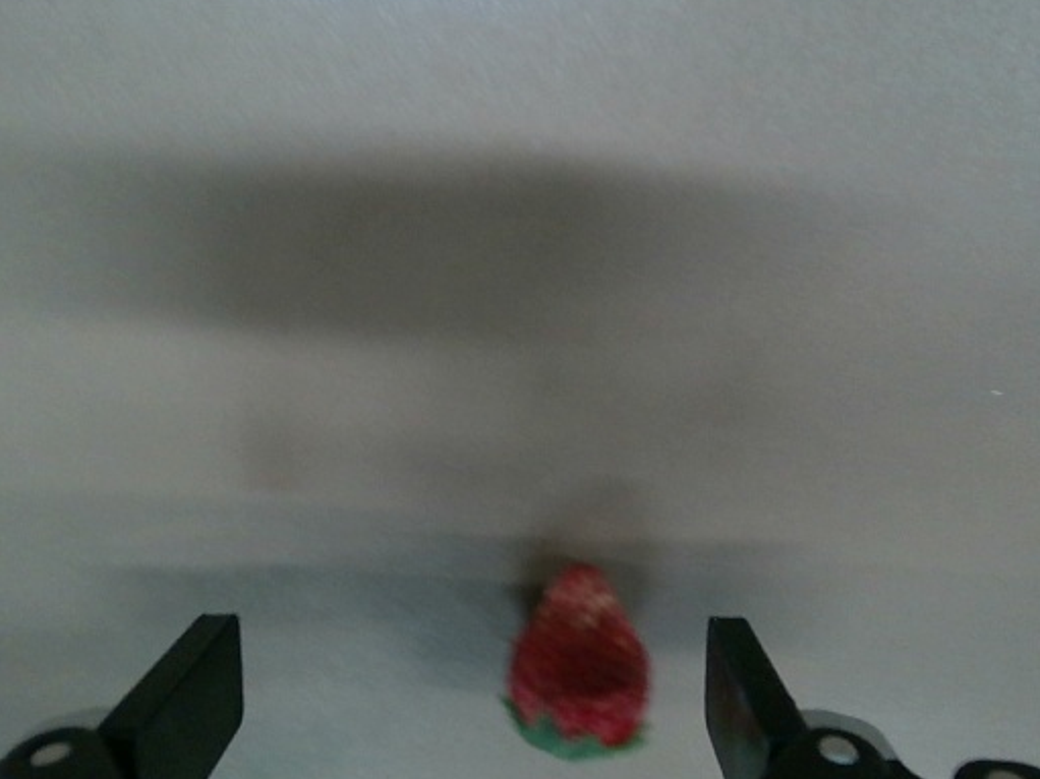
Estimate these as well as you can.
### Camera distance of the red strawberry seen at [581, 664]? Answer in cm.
about 15.4 centimetres

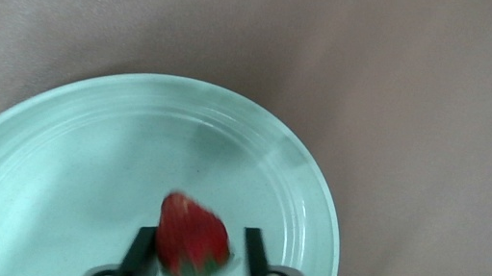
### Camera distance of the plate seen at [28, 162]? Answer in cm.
about 16.5 centimetres

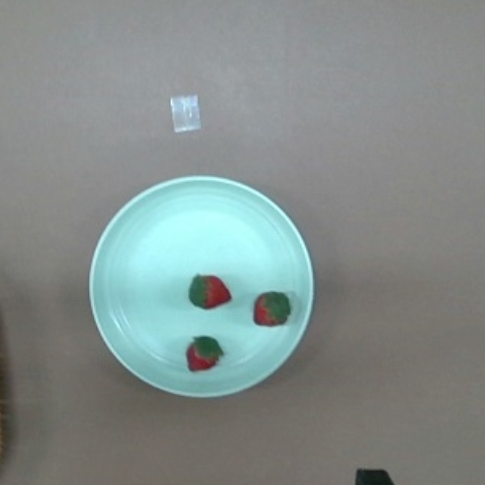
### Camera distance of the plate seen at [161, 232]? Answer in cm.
about 56.0 centimetres

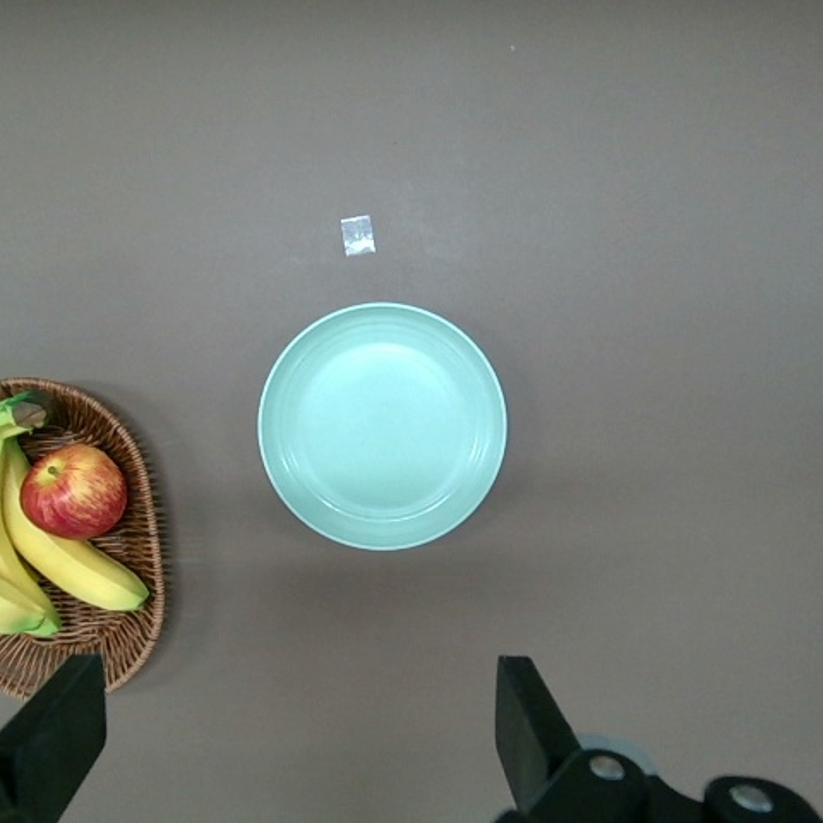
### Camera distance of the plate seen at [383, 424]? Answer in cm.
about 54.6 centimetres

